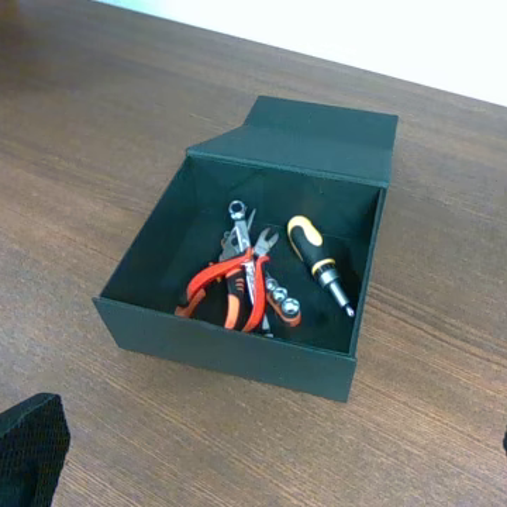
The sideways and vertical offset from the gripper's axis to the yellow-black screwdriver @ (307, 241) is 19 mm to the right and 105 mm down.
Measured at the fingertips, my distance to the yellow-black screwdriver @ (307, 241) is 356 mm.
